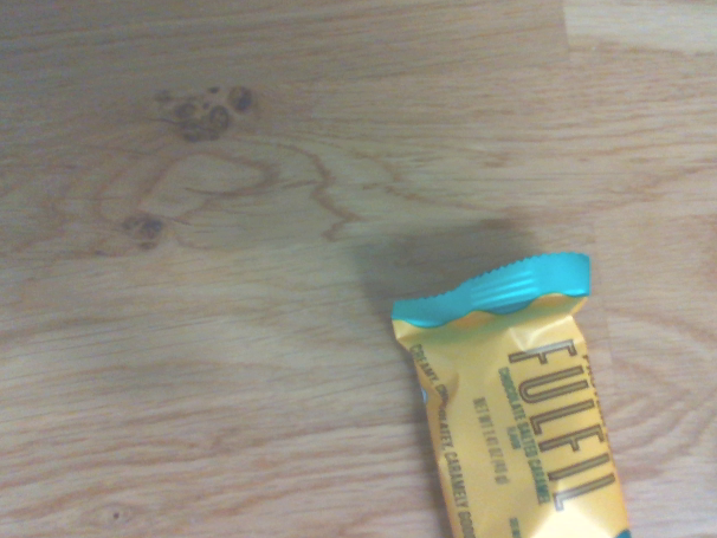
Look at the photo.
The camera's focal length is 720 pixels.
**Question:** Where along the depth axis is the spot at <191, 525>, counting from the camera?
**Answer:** Looks like 20.2 centimeters.

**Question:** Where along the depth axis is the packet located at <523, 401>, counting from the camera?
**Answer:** Looks like 18.9 centimeters.

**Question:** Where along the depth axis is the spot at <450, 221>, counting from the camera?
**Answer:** Looks like 21.9 centimeters.

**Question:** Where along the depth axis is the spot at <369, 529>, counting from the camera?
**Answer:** Looks like 20.3 centimeters.

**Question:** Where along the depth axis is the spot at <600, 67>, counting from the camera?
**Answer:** Looks like 22.7 centimeters.

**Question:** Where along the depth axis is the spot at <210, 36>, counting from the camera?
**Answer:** Looks like 22.6 centimeters.

